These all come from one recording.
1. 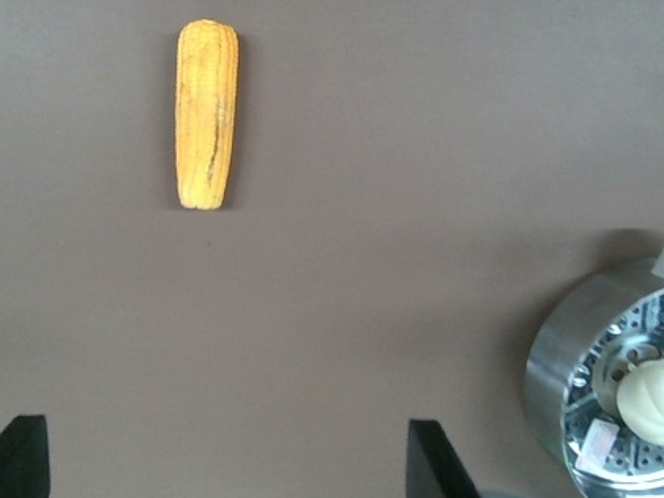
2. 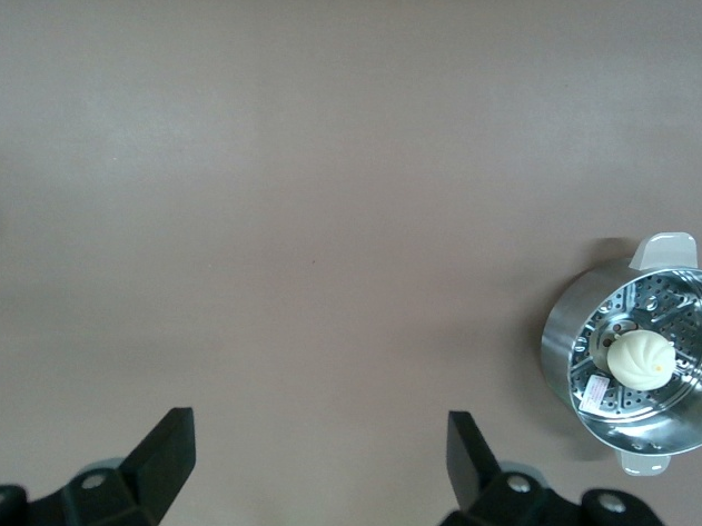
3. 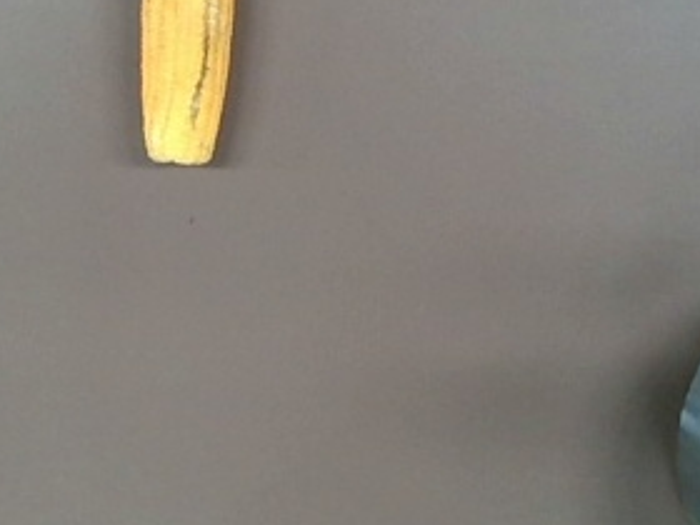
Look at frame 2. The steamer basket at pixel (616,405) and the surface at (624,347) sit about 107 mm from each other.
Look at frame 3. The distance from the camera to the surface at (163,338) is 581 mm.
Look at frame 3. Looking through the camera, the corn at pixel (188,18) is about 494 mm away.
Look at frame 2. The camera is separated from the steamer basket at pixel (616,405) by 601 mm.
